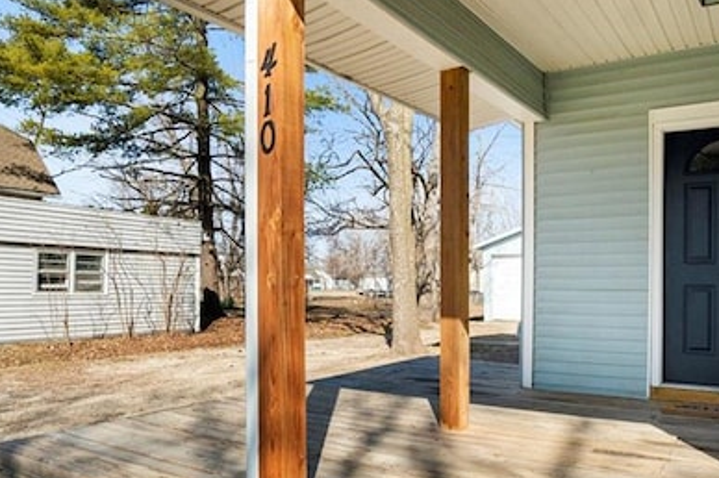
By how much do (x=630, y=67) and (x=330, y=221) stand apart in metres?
11.6

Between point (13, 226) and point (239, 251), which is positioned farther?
point (239, 251)

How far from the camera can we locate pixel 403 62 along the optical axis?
13.5 feet

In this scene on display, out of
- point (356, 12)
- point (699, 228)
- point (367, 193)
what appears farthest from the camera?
point (367, 193)

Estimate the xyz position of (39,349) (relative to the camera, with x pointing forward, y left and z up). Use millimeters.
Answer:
(10359, 5153, -1814)

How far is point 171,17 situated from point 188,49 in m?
0.62

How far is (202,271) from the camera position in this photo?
13881 mm

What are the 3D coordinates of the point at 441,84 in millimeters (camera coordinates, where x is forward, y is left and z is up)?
(3677, -501, 920)

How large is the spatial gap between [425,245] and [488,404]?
13642 millimetres

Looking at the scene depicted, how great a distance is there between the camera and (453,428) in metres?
3.43

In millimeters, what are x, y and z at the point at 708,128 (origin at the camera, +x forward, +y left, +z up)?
(4084, -2426, 765)

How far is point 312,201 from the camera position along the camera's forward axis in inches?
602

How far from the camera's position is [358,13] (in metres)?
2.94

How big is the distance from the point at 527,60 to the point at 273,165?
9.21 ft

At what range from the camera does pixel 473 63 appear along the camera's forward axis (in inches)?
143

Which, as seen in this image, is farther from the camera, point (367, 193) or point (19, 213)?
point (367, 193)

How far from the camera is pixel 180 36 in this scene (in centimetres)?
1242

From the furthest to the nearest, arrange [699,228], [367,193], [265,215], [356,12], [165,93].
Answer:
[367,193], [165,93], [699,228], [356,12], [265,215]

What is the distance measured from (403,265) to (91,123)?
7.35 m

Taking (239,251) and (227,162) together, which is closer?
(227,162)

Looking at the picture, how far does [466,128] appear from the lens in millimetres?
3627

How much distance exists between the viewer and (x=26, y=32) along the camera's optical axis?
38.7 ft

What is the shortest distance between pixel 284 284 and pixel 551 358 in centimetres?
296
